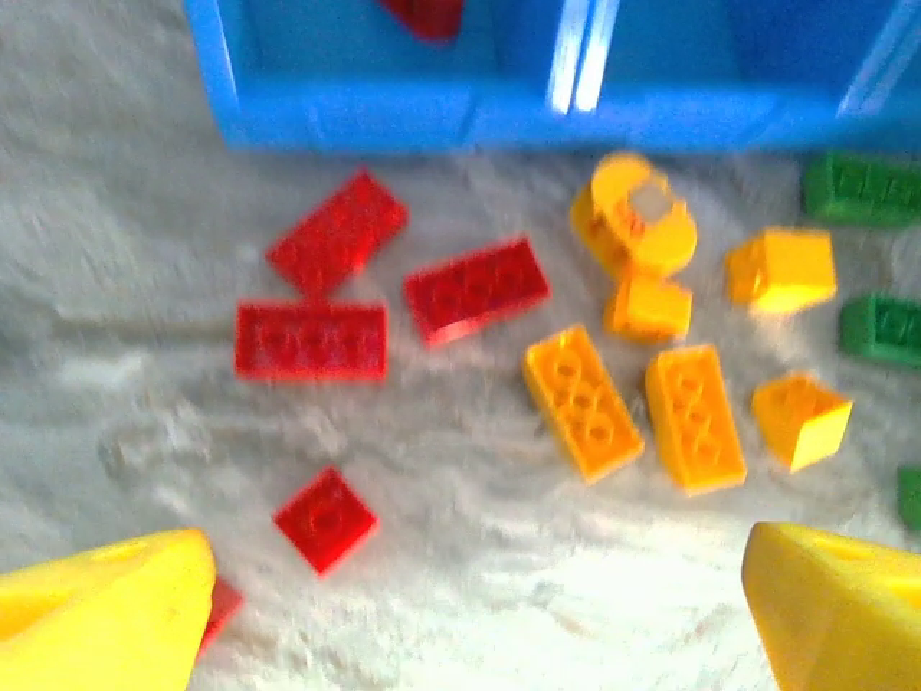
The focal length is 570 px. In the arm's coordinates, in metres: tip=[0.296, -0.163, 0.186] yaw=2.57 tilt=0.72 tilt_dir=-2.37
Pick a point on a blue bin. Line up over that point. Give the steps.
Blue bin: pixel (361, 117)
Going straight down, the gripper lands at: (402, 517)
Gap right in the image ≈ -0.026 m
Gap up in the image ≈ 0.169 m
Image right, in the arm's axes = (cos(yaw), sin(yaw)) = (cos(2.57), sin(2.57)) = (-0.841, 0.541)
Image up, in the arm's axes = (-sin(yaw), cos(yaw)) = (-0.541, -0.841)
Move = gap right * image right + gap up * image up = -0.026 * (-0.841, 0.541) + 0.169 * (-0.541, -0.841) = (-0.070, -0.156) m
New position = tip + move = (0.296, -0.163) + (-0.070, -0.156) = (0.226, -0.319) m
Length of the move = sqrt((-0.070)^2 + (-0.156)^2) = 0.171 m
Lined up before the move (within 0.02 m)? 0.171 >= 0.02, so no
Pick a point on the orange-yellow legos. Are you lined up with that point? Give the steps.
Orange-yellow legos: pixel (694, 418)
Going straight down, the gripper lands at: (402, 517)
Gap right in the image ≈ 0.138 m
Gap up in the image ≈ 0.046 m
Image right, in the arm's axes = (cos(yaw), sin(yaw)) = (cos(2.57), sin(2.57)) = (-0.841, 0.541)
Image up, in the arm's axes = (-sin(yaw), cos(yaw)) = (-0.541, -0.841)
Move = gap right * image right + gap up * image up = 0.138 * (-0.841, 0.541) + 0.046 * (-0.541, -0.841) = (-0.141, 0.036) m
New position = tip + move = (0.296, -0.163) + (-0.141, 0.036) = (0.155, -0.127) m
Length of the move = sqrt((-0.141)^2 + 0.036^2) = 0.146 m
Lined up (within 0.02 m)? 0.146 >= 0.02, so no
